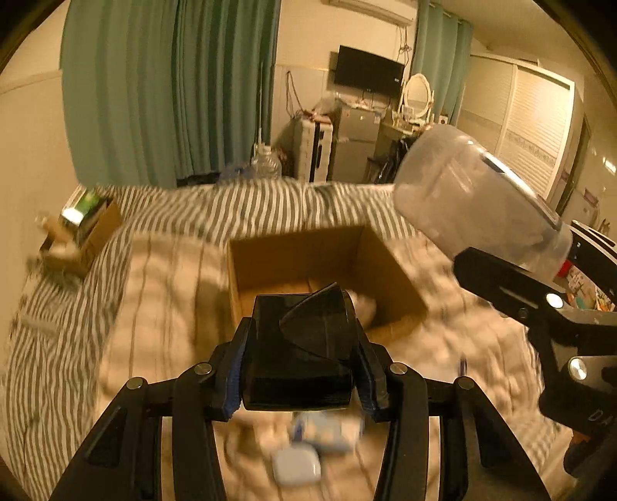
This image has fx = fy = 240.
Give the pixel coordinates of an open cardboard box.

[270, 262]

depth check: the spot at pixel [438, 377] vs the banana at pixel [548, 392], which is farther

banana not found

